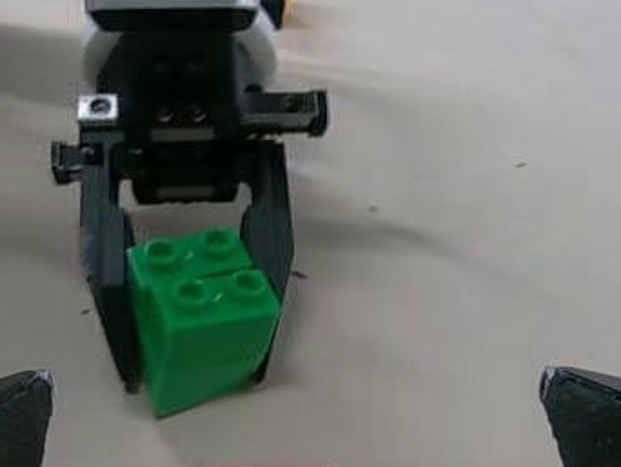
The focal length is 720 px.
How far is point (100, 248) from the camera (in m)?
0.205
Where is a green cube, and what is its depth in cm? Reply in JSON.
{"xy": [206, 306], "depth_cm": 18.1}
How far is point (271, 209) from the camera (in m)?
0.218
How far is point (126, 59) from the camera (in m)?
0.208
